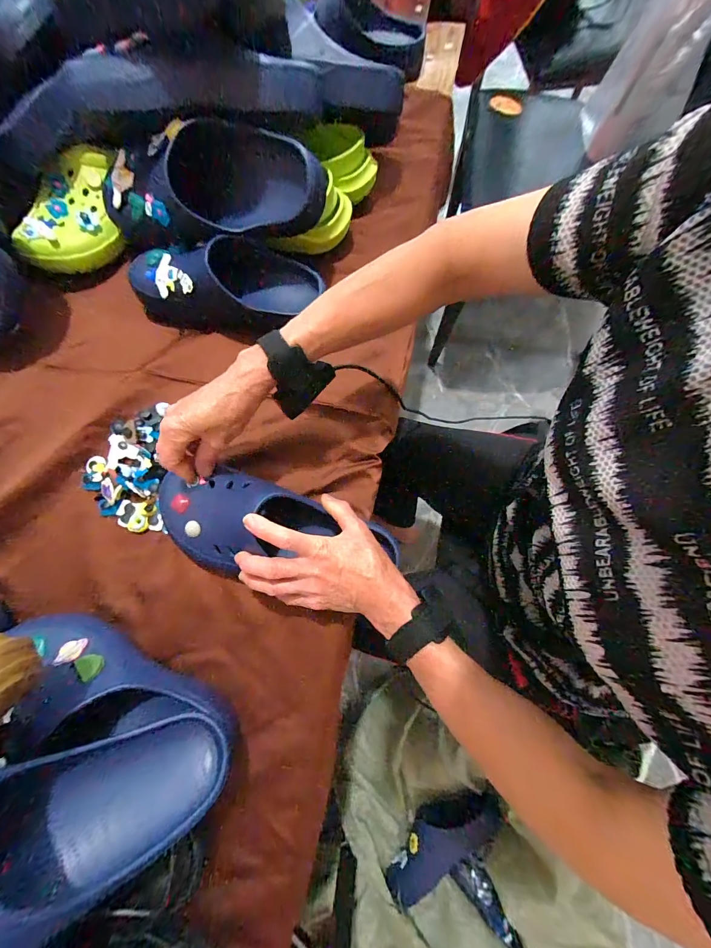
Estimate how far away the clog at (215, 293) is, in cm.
45.8
